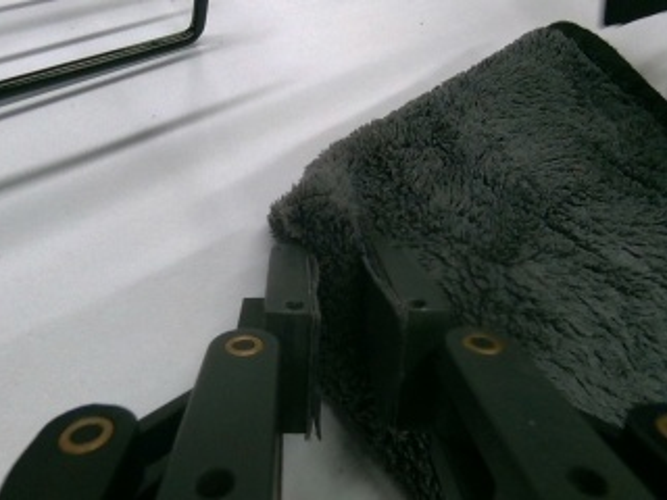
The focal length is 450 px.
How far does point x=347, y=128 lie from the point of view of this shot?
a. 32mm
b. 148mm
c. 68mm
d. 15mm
b
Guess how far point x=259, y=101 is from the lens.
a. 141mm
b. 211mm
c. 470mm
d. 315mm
a
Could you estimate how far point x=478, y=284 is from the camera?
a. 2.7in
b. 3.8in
b
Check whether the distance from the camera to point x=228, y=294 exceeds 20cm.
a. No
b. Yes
a
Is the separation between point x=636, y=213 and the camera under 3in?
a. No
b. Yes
a
